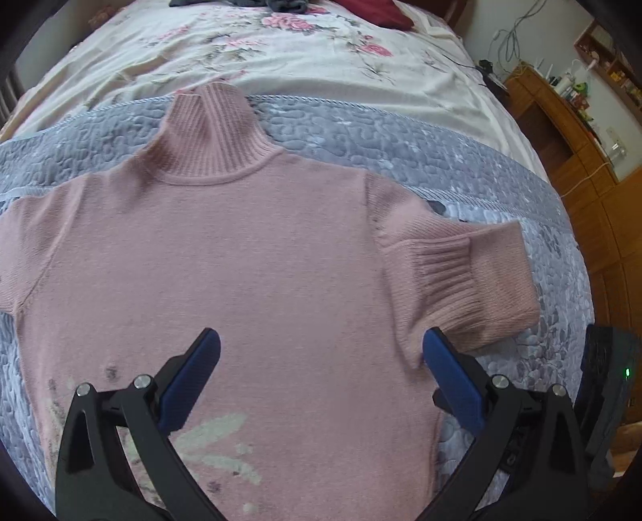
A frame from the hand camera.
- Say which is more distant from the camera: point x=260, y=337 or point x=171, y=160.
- Point x=171, y=160.
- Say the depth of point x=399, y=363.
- 0.192 meters.
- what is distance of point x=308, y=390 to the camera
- 0.177 meters.
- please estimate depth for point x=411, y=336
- 0.198 meters.
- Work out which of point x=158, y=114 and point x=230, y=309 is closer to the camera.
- Point x=230, y=309.
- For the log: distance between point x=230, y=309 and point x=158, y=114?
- 0.299 meters.
